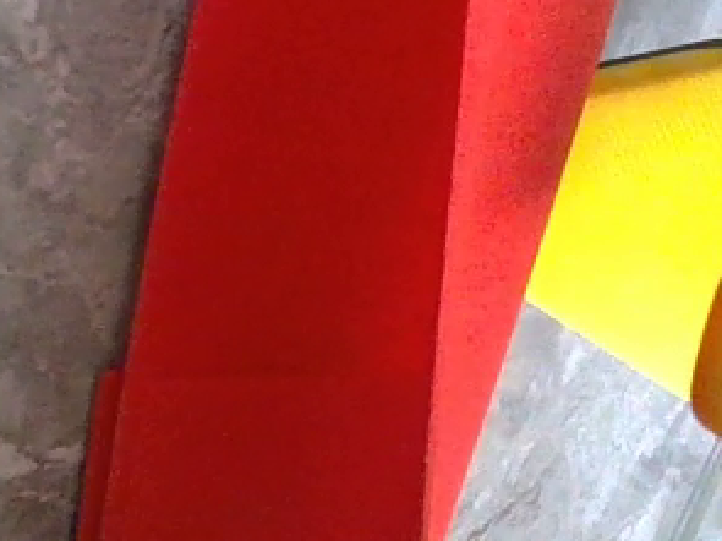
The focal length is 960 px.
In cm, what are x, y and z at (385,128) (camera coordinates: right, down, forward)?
(0.2, -1.2, 8.3)

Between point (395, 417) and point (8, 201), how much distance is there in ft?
0.12

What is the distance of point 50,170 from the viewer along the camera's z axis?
7.2cm

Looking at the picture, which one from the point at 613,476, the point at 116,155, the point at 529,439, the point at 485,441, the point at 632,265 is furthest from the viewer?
the point at 613,476

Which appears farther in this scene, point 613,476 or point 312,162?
point 613,476

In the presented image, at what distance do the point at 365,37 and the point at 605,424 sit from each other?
21.5 cm

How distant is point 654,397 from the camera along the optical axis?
1.111 feet

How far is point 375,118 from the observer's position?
8.3cm

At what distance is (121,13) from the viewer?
0.07 meters

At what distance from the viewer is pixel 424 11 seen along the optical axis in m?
0.08

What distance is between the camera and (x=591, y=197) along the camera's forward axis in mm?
132

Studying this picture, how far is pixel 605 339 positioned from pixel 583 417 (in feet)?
0.37

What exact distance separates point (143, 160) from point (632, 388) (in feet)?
0.80

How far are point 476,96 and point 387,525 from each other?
0.132 feet

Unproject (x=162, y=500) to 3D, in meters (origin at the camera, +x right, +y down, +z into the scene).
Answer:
(-0.017, 0.020, 0.084)

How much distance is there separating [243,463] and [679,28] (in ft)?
0.61

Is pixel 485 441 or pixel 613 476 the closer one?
pixel 485 441

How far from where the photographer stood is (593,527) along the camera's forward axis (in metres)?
0.30

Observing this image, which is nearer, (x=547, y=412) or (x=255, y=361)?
(x=255, y=361)

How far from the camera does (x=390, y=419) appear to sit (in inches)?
3.42

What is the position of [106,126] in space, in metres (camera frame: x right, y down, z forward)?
(-0.020, -0.011, 0.076)

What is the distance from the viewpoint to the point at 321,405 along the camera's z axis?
0.281 ft

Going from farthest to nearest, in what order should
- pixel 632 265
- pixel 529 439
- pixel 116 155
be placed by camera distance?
pixel 529 439
pixel 632 265
pixel 116 155
